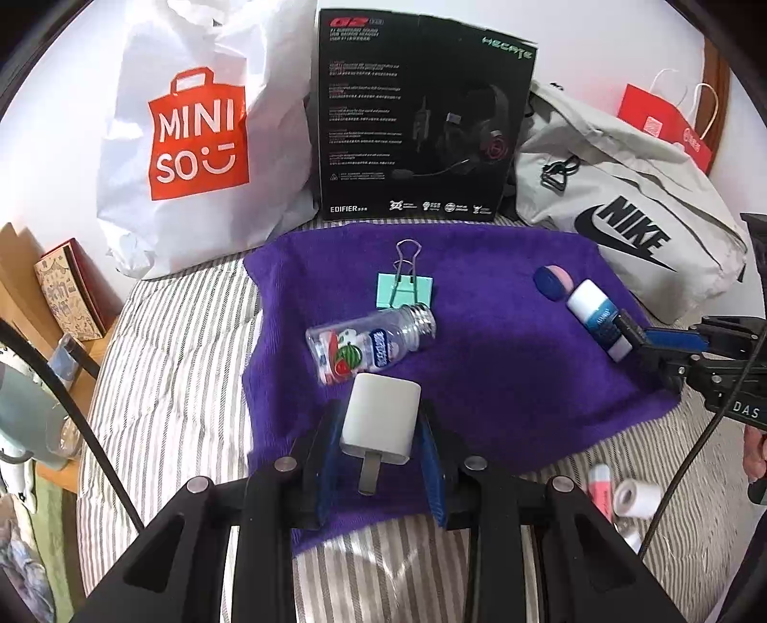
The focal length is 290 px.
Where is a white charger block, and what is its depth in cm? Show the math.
Pixel: (379, 424)
Endpoints: (342, 429), (411, 442)
Size in pixels = √((411 - 342)² + (442 - 429)²) = 70 px
Real size ≈ 2.5 cm
Distance from the camera = focal length · real size / size in pixels = 290 · 2.5 / 70 = 10.4 cm
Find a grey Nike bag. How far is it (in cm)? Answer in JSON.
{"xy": [592, 176], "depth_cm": 23.9}
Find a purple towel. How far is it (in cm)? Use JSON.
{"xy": [512, 373], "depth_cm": 20.0}
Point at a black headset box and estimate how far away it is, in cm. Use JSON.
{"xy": [422, 100], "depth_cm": 20.9}
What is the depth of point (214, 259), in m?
0.256
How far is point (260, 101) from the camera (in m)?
0.147
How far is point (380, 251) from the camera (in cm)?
24.9
